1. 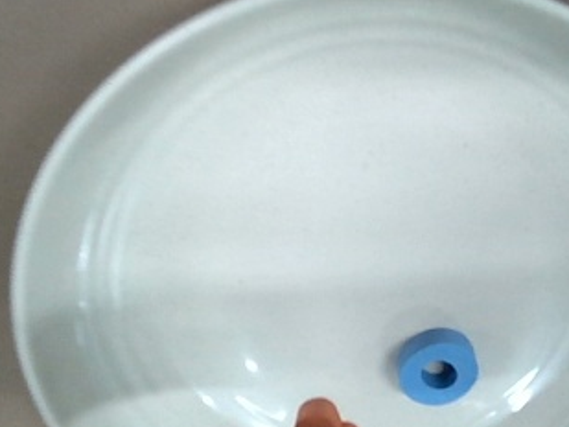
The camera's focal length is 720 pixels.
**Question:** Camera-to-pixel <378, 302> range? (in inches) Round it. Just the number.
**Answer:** 8

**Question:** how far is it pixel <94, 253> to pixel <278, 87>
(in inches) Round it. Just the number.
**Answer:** 3

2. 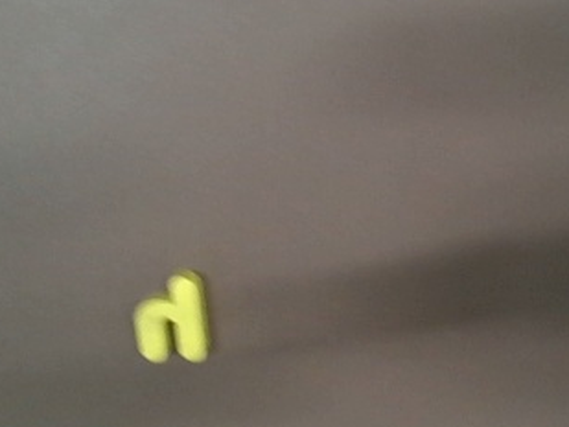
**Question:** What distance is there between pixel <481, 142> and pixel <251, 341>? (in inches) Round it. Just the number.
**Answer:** 4

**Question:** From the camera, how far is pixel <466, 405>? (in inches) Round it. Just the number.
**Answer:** 11

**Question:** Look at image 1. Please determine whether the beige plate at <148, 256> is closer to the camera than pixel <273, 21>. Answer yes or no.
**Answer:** No.

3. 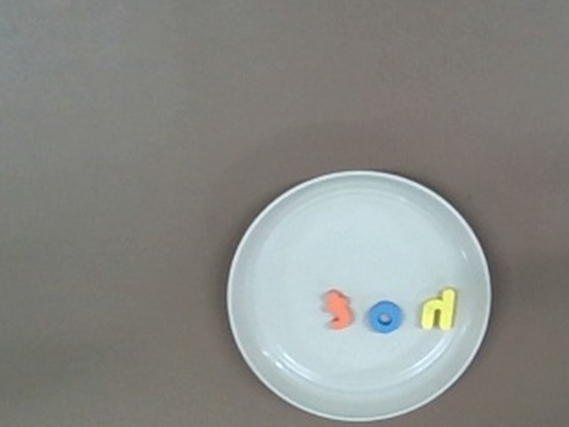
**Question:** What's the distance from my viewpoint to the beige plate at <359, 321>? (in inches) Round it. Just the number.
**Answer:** 22

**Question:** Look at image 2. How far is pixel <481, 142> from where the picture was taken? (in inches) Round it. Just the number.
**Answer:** 9

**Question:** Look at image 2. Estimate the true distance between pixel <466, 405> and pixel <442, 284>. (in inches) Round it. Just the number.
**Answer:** 2

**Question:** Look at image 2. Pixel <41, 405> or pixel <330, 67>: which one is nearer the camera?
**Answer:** pixel <330, 67>

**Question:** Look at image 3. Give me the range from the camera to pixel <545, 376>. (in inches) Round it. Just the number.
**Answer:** 22

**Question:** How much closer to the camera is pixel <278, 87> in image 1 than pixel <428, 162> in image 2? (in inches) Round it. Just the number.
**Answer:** 2

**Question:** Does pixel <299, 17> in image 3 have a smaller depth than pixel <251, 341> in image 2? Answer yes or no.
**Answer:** No.

